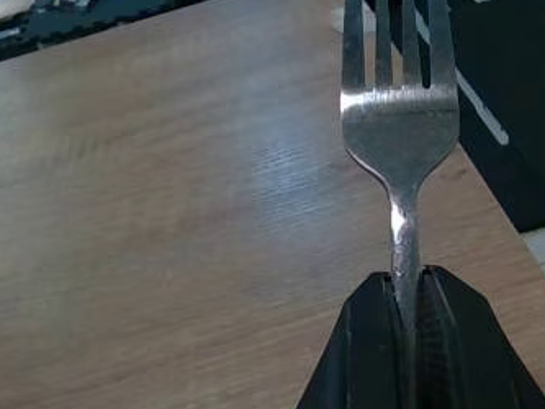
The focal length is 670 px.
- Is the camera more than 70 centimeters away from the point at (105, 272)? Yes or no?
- no
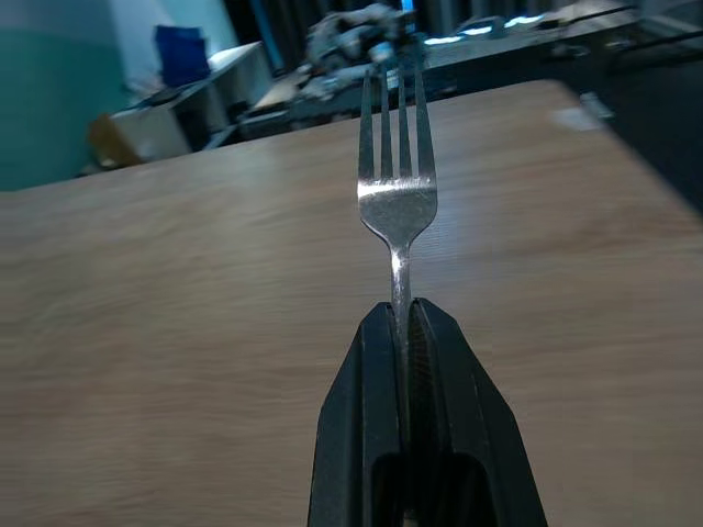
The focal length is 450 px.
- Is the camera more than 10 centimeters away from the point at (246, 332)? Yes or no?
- yes
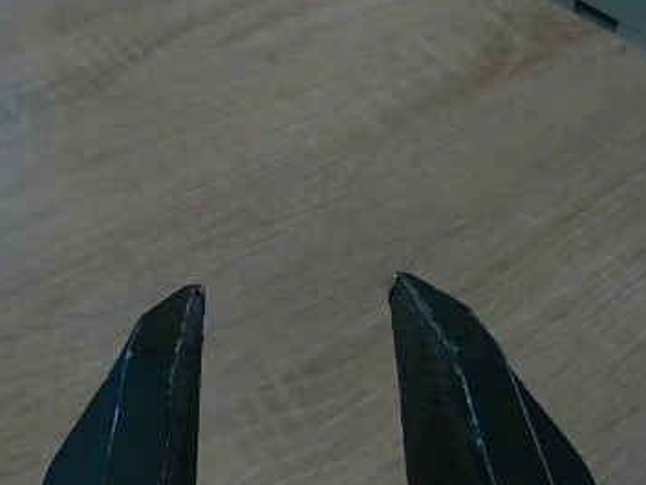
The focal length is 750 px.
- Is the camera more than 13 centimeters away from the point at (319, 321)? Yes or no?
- yes
